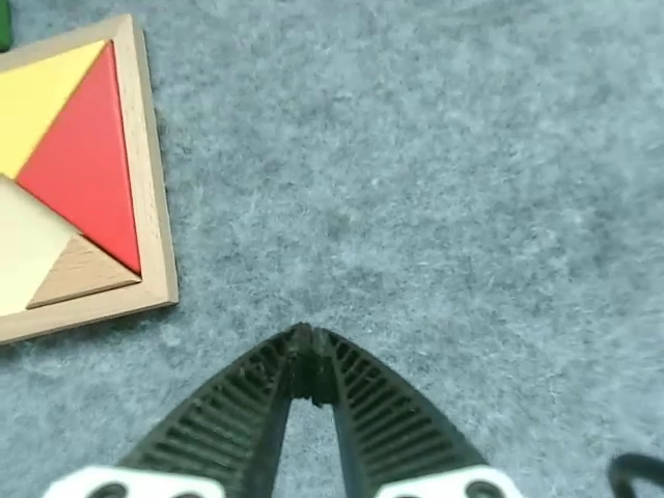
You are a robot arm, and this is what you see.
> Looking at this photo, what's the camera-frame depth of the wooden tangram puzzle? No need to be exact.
177 millimetres
